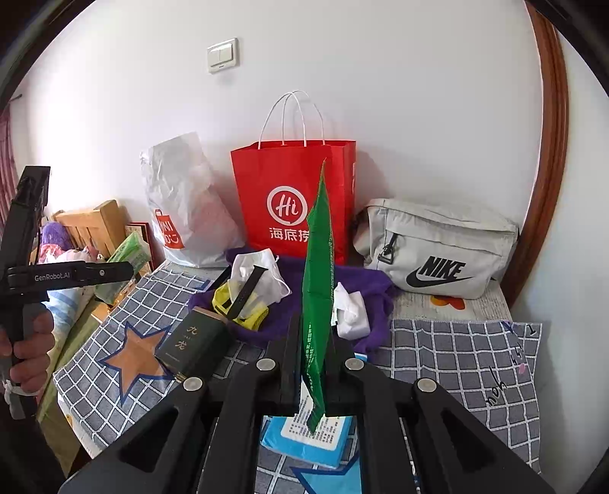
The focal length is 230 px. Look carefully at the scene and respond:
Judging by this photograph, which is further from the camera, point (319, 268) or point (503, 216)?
point (503, 216)

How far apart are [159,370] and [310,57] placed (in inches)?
27.06

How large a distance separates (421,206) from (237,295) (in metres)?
0.390

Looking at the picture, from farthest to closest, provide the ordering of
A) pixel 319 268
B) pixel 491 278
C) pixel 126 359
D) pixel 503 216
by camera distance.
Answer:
pixel 491 278 → pixel 503 216 → pixel 126 359 → pixel 319 268

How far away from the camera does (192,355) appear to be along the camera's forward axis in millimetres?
289

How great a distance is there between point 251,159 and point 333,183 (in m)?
0.169

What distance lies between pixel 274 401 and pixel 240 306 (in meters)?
0.353

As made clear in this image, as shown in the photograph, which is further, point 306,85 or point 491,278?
point 491,278

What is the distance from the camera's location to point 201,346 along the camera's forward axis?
0.996 feet

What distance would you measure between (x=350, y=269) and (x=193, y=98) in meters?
0.604

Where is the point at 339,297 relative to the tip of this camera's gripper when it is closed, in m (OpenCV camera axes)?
(0.050, 0.029, 0.259)

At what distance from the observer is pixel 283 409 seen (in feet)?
0.211

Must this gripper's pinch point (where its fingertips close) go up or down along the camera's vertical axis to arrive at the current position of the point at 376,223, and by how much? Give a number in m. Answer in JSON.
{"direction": "up", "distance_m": 0.105}

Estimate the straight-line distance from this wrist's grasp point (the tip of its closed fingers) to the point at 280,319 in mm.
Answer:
303

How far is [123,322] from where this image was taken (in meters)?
0.392

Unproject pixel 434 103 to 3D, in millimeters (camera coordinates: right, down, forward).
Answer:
(264, -327, 361)

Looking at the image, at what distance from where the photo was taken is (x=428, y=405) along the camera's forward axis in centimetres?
5.3

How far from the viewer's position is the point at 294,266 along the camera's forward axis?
1.676ft

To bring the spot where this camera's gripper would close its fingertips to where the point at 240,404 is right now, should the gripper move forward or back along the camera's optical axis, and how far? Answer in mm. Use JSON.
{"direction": "back", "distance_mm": 72}

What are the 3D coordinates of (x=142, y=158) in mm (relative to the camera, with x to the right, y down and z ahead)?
(-357, -215, 375)

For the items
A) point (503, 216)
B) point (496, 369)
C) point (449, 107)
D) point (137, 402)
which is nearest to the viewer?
point (137, 402)

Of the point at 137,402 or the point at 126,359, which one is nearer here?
the point at 137,402

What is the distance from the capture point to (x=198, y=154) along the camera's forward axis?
0.408 m

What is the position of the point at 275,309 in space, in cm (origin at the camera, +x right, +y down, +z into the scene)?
(-6.5, 9.6, 43.8)

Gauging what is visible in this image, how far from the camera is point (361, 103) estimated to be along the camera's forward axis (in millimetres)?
407

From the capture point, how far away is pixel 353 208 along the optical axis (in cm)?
50.0

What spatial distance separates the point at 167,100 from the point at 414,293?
839 millimetres
